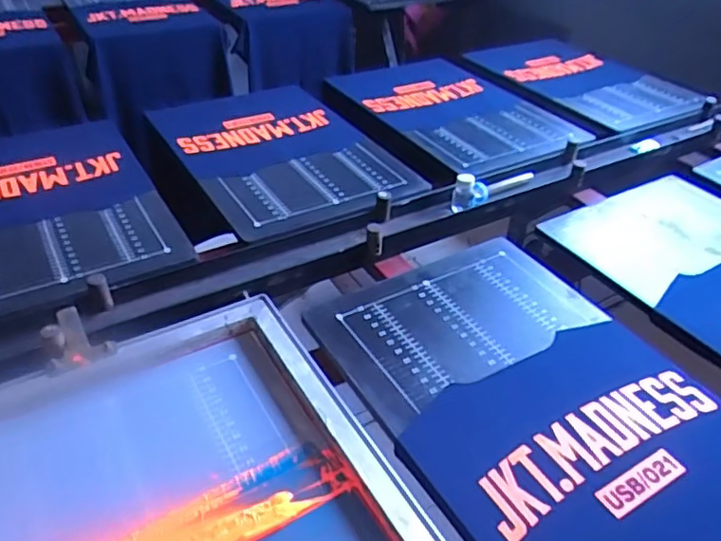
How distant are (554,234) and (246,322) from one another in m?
0.582

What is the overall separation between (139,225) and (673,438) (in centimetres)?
85.0

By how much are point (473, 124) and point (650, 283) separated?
0.585m

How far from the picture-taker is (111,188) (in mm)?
1105

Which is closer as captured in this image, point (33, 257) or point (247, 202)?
point (33, 257)

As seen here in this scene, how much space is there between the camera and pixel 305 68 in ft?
6.365

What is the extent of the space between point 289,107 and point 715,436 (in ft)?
3.426

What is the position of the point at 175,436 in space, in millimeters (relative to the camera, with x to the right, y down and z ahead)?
(-215, 192, 690)

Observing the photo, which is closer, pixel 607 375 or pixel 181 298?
pixel 607 375

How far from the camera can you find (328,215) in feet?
3.448

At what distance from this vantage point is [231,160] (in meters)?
1.201

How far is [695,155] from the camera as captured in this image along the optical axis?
4.349 feet

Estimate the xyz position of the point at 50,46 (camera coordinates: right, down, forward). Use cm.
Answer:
(-86.0, -62.0, 165.5)

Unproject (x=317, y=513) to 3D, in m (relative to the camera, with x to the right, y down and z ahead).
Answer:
(-0.045, 0.256, 0.627)

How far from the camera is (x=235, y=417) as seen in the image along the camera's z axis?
717 millimetres

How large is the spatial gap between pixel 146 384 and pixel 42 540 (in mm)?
197

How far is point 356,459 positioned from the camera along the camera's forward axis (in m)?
0.653

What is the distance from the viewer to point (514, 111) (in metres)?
1.390

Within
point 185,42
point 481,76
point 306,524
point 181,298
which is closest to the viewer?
point 306,524

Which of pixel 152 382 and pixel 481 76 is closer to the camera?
pixel 152 382

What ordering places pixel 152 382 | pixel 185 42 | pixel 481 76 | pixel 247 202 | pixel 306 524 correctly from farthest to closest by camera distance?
pixel 185 42 → pixel 481 76 → pixel 247 202 → pixel 152 382 → pixel 306 524

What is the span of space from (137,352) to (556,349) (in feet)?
1.836

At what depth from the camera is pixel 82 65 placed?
5.557ft
